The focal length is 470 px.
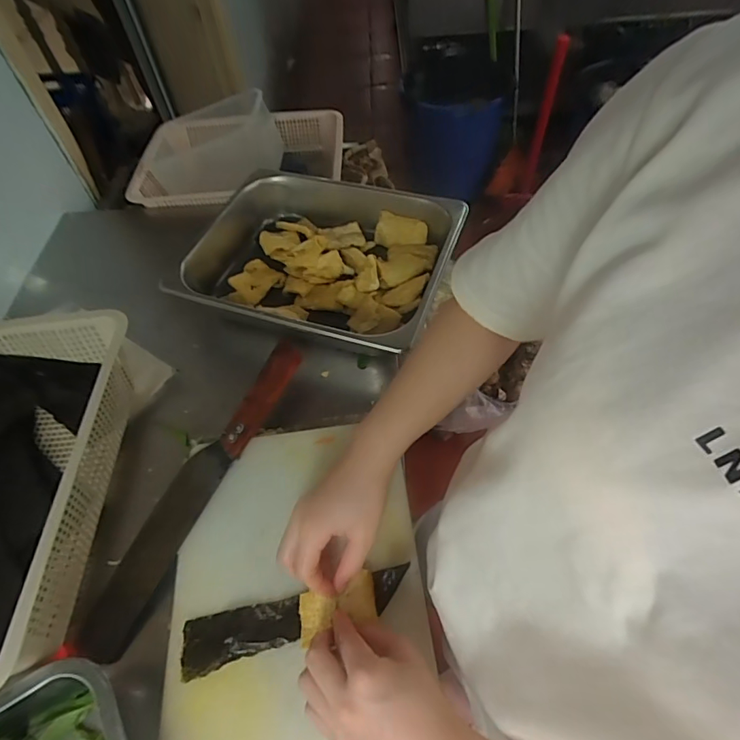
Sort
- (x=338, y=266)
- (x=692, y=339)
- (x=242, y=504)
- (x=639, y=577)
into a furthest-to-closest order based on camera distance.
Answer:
1. (x=338, y=266)
2. (x=242, y=504)
3. (x=639, y=577)
4. (x=692, y=339)

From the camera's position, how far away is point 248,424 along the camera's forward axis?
484mm

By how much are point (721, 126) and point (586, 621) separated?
0.743 ft

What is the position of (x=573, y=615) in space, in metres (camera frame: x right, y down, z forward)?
(0.106, 0.128, 0.247)

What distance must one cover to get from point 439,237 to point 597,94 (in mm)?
1546

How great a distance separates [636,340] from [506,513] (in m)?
0.13

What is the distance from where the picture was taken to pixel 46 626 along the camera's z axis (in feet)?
1.23

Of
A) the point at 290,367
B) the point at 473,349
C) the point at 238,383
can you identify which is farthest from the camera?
the point at 238,383

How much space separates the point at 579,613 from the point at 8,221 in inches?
39.30

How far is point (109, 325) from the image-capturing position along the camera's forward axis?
19.12 inches

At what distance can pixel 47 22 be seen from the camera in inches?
79.93

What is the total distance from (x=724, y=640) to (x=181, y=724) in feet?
1.22

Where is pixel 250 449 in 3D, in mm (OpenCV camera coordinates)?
(-121, 81, 481)

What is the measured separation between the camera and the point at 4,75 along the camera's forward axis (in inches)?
25.03

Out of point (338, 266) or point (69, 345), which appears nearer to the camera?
point (69, 345)

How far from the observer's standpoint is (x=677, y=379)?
0.18 m

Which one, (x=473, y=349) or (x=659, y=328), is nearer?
(x=659, y=328)

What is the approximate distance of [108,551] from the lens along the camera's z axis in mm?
459

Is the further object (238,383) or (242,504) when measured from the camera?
(238,383)

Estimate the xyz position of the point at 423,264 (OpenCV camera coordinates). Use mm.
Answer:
(69, -136, 610)

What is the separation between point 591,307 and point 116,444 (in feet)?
1.55

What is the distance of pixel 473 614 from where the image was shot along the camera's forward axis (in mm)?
334

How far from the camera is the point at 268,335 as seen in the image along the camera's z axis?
593 millimetres
